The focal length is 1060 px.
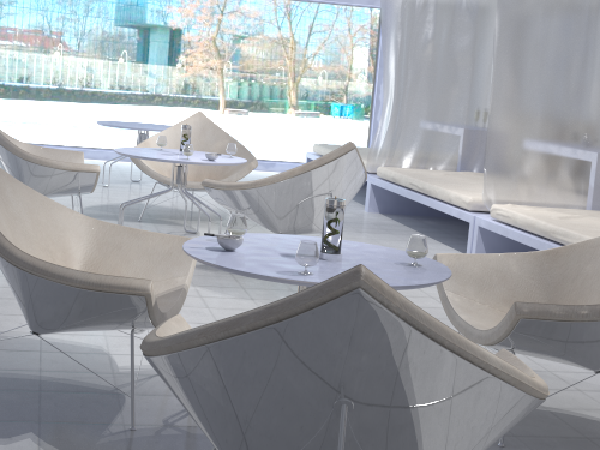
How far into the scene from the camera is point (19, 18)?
12.4 metres

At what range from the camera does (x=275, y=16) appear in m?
13.1

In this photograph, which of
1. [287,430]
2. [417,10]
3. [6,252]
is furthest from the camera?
[417,10]

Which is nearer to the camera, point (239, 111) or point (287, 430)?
point (287, 430)

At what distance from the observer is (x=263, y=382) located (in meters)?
2.08

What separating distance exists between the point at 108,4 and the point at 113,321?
10.1 metres

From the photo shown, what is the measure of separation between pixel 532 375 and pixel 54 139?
1100 centimetres

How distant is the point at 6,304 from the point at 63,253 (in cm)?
98

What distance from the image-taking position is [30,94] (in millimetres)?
12571

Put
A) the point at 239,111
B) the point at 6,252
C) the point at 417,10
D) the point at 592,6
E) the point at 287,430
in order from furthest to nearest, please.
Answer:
the point at 239,111 > the point at 417,10 > the point at 592,6 > the point at 6,252 > the point at 287,430

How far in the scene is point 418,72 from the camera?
888cm

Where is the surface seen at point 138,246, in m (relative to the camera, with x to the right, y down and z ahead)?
(-0.58, 0.08, 3.80)

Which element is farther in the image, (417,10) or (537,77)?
(417,10)

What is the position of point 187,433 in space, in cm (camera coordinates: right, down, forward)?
(-33, 62, 318)

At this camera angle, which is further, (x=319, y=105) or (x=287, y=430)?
(x=319, y=105)

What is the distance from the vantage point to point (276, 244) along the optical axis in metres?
3.47

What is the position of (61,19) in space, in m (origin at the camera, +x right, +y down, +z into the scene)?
(-2.86, -2.47, 12.52)

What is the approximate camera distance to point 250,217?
230 inches

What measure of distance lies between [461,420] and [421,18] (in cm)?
702

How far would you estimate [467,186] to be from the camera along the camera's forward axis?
7590 mm

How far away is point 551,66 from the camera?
6773 mm

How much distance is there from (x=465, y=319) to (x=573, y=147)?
3.51 meters

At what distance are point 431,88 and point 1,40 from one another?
19.4ft
